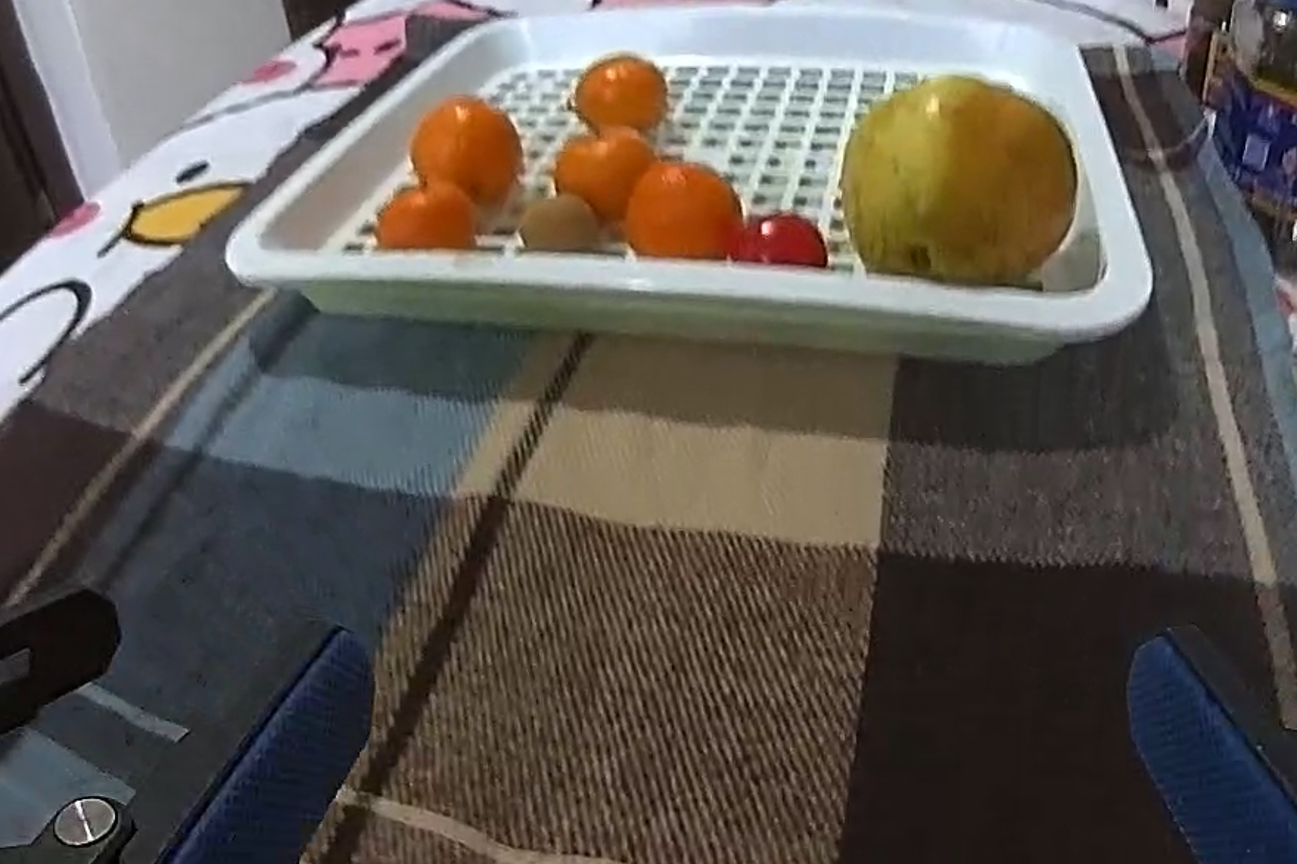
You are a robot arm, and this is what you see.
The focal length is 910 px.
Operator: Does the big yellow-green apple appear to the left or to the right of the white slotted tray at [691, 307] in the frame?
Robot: right
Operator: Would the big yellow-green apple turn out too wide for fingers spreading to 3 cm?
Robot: Yes.
